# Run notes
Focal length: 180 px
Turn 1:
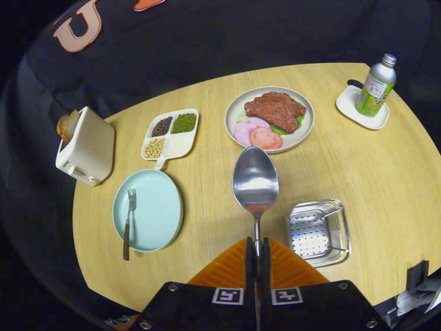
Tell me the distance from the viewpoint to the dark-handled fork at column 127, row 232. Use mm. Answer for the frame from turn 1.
347 millimeters

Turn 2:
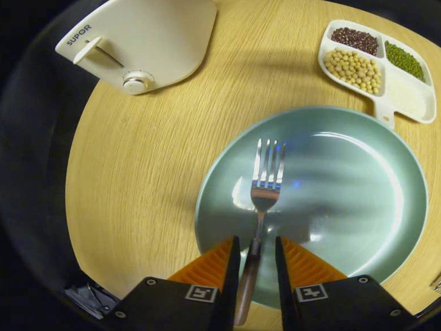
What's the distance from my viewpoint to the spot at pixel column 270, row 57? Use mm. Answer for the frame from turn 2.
178 millimeters

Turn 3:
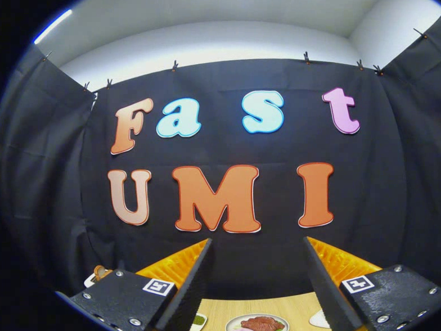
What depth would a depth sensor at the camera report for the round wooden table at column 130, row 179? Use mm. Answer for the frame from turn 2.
211 millimeters

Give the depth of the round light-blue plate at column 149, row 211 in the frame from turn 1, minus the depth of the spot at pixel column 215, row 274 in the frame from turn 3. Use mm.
-290 millimeters

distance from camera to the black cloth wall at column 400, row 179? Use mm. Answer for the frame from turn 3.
565 millimeters

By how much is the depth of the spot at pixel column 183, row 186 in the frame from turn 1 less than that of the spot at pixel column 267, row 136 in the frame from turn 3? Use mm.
335 millimeters

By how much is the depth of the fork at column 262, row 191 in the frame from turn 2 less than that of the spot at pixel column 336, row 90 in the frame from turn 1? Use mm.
253 millimeters

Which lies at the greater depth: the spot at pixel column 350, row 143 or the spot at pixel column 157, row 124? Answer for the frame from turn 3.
The spot at pixel column 157, row 124

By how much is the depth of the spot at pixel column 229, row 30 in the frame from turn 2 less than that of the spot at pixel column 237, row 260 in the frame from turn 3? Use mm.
471 millimeters

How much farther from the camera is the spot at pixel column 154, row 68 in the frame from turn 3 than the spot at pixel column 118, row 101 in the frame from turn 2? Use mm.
980 millimeters

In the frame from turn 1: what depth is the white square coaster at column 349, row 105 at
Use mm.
362 millimeters

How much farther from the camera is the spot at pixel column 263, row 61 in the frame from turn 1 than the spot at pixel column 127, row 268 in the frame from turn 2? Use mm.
346 millimeters

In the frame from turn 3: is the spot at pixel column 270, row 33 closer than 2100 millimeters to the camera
Yes

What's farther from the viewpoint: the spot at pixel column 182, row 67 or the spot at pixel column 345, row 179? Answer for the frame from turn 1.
The spot at pixel column 182, row 67

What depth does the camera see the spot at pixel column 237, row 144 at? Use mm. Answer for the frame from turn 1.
404 millimeters

